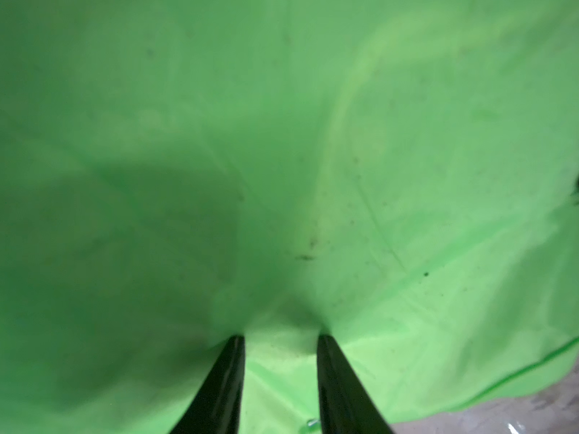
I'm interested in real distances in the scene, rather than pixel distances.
**Question:** Any idea how far the point at 285,230 is from the point at 152,143? Round it. Reply in plain English.
**Answer:** Somewhere around 4 centimetres.

**Question:** Any idea how far the point at 60,275 is from the point at 368,207? Round it. Reply in plain English.
**Answer:** Somewhere around 9 centimetres.

**Question:** Any idea how far the point at 455,189 is from the point at 9,36? Round it. Reply in plain English.
**Answer:** Somewhere around 12 centimetres.

**Question:** What is the distance between the camera and the point at 60,275? Round it. Reply in plain English.
**Answer:** About 7 centimetres.

**Question:** From where the camera is, is the point at 368,207 the more distant one compared to the point at 9,36?
**Answer:** Yes

